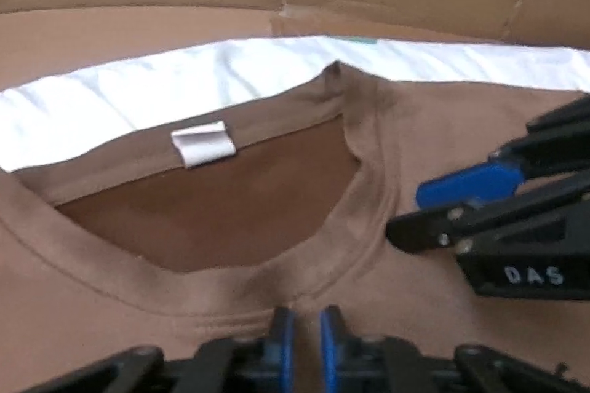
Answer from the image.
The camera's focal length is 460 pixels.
1. Ranking the white sheet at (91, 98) and the brown cotton T-shirt by distance from the camera, which comes out farther? Return JSON.
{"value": "white sheet"}
2. Before I pick it up, is the white neck label wider than 6.5 cm? Return JSON.
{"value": false}
3. Can you estimate how far the brown cotton T-shirt at (0, 331) is from the white sheet in cm? Return JSON.
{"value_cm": 13.2}
4. From this vantage point, how far off is the white neck label in cm? Return JSON.
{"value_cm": 20.5}
